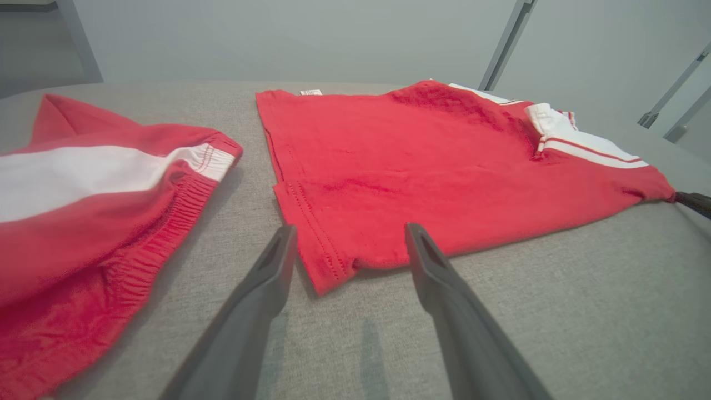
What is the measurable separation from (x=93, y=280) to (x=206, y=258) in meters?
0.05

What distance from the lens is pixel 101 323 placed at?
4.55 inches

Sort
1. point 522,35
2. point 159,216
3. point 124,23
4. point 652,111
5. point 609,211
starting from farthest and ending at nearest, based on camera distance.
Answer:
1. point 652,111
2. point 522,35
3. point 124,23
4. point 609,211
5. point 159,216

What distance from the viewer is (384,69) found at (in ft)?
2.34

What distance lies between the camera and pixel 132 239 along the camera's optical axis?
0.438ft

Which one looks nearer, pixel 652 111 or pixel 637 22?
pixel 637 22

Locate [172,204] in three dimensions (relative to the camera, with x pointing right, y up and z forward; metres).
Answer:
(-0.104, -0.006, 0.157)

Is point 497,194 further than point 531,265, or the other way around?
point 497,194

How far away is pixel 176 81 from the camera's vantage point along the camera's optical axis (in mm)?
321

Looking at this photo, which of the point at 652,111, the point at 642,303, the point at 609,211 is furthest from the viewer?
the point at 652,111

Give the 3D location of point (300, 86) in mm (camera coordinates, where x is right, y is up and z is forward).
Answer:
(-71, 141, 362)

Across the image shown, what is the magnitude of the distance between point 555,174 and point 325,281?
24.6 cm

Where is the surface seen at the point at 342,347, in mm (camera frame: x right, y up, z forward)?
(-6, -77, 137)

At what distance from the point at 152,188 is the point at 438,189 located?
0.19 meters

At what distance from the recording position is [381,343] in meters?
0.14

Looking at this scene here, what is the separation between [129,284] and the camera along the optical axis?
12.3 cm

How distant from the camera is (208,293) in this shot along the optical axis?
0.469ft

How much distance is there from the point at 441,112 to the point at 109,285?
13.13 inches

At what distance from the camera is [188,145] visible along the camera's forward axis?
174mm

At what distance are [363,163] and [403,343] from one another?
0.14 metres

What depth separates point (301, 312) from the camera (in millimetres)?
144

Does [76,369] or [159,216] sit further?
[159,216]

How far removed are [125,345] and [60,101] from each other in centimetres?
18.1
